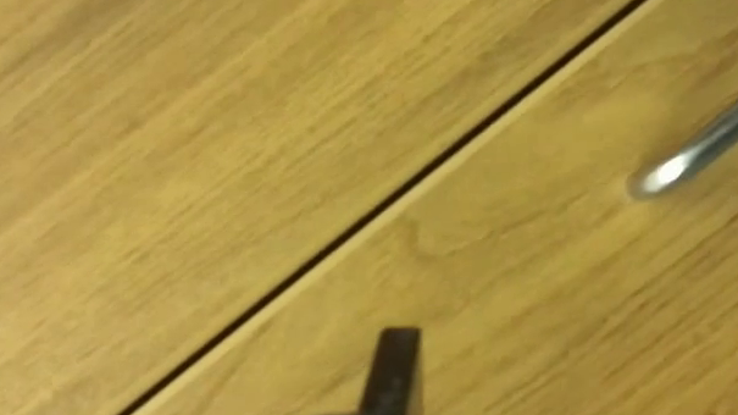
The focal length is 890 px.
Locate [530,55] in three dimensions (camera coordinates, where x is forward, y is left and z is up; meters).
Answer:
(0.233, -0.042, 0.040)

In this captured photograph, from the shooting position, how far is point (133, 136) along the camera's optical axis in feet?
0.799

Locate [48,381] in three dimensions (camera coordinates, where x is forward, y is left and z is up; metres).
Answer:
(0.244, 0.082, -0.045)

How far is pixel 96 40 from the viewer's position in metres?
0.246

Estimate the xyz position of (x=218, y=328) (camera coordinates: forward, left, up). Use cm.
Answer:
(24.0, 3.9, -3.2)

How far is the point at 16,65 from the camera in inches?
9.77

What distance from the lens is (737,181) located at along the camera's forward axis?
0.227 meters

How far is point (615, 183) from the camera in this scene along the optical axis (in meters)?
0.230

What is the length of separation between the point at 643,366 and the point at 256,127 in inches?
4.70

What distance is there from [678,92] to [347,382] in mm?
116

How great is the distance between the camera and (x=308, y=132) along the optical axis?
0.238 m

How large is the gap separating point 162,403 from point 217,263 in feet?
0.131

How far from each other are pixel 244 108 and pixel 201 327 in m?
0.058

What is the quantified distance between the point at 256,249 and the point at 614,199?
9.4 centimetres

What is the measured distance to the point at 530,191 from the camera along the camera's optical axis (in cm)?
23.2

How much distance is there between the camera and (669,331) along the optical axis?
0.228 metres

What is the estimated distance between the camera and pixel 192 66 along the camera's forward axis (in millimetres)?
243
